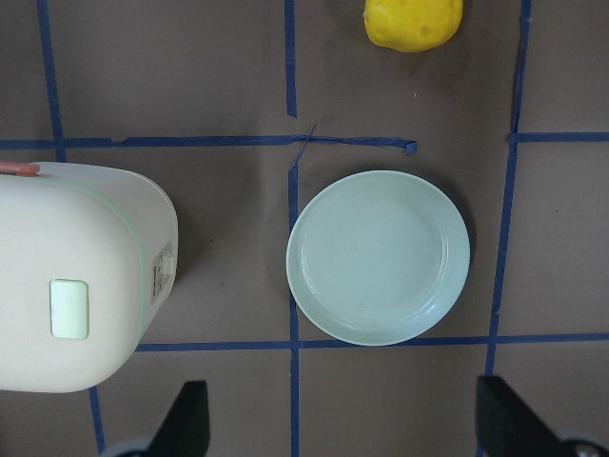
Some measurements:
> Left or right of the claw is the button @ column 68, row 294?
left
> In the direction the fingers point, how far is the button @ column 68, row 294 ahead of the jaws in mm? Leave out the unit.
149
